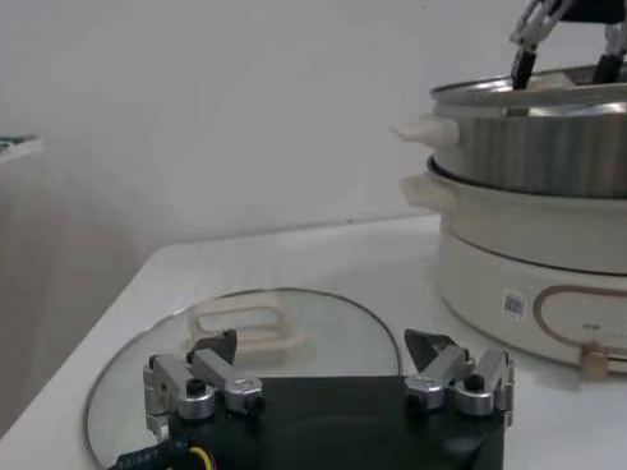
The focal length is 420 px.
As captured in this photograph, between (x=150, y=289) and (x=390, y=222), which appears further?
(x=390, y=222)

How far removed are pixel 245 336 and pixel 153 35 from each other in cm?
49.2

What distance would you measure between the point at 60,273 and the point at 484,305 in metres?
0.712

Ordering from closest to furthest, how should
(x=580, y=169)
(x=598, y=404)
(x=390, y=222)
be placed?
(x=580, y=169) → (x=598, y=404) → (x=390, y=222)

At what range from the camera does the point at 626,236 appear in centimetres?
28.8

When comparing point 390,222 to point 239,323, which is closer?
point 239,323

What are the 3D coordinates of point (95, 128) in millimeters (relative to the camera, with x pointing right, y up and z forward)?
(-351, 171, 659)

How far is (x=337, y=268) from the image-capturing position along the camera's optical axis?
57.1 centimetres

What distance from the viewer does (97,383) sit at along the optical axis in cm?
38.5

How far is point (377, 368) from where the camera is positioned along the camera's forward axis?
14.57 inches

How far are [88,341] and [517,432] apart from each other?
0.431 metres

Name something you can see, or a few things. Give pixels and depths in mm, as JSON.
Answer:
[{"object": "cream handle", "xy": [253, 322], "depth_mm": 370}]

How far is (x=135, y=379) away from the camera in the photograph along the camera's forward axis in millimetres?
385

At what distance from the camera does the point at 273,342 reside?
1.211 ft

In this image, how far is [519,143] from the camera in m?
0.306

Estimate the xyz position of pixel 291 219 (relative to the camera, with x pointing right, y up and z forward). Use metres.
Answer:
(-0.038, 0.027, 0.724)

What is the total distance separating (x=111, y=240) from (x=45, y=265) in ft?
0.444

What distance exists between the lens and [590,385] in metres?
0.329
